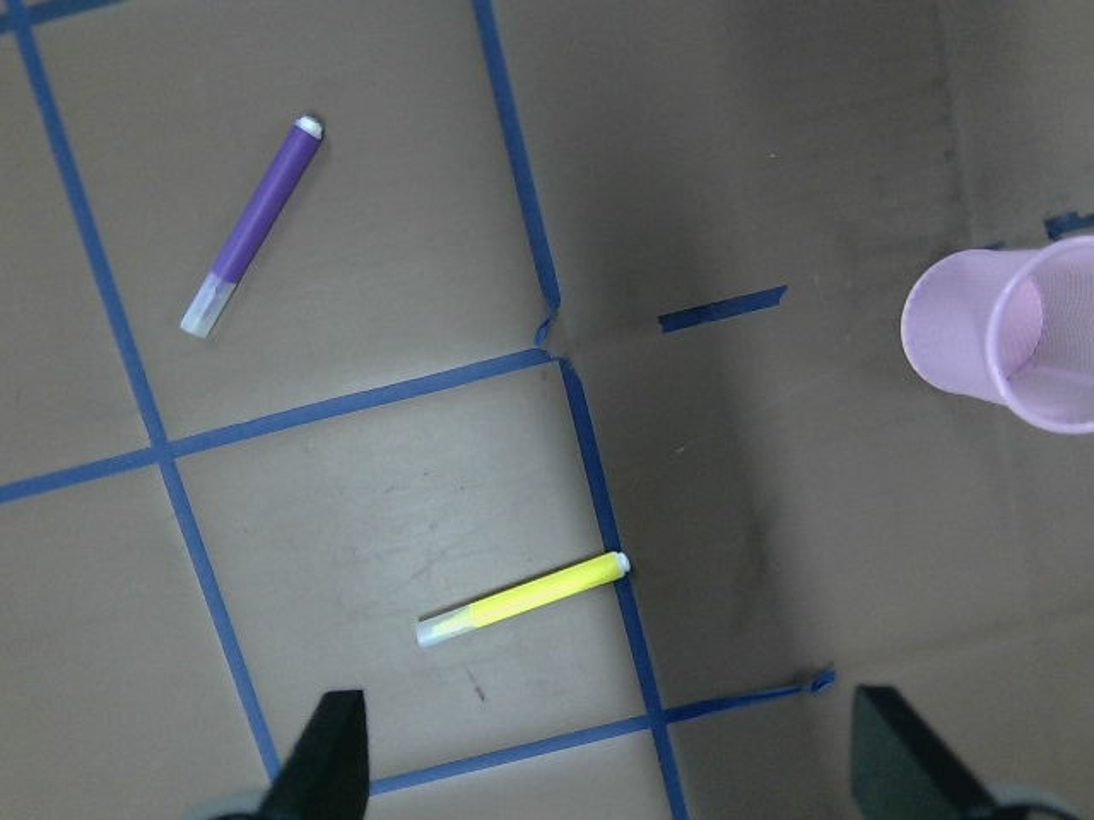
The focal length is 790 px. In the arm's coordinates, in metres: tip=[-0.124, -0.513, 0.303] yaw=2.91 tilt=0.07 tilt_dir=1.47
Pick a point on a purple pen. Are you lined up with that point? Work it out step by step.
Purple pen: pixel (305, 135)
Where the gripper would land: (568, 423)
Offset right in the picture ≈ -0.139 m
Offset up in the picture ≈ 0.160 m
Picture right, in the arm's axes = (cos(yaw), sin(yaw)) = (cos(2.91), sin(2.91)) = (-0.973, 0.230)
Picture up, in the arm's axes = (-sin(yaw), cos(yaw)) = (-0.230, -0.973)
Move = offset right · picture right + offset up · picture up = -0.139 · (-0.973, 0.230) + 0.160 · (-0.230, -0.973) = (0.098, -0.188) m
Target = tip + move = (-0.124, -0.513) + (0.098, -0.188) = (-0.026, -0.701) m
Length of the move = √(0.098² + (-0.188)²) = 0.212 m
Lined up (within 0.02 m)? 0.212 ≥ 0.02, so no
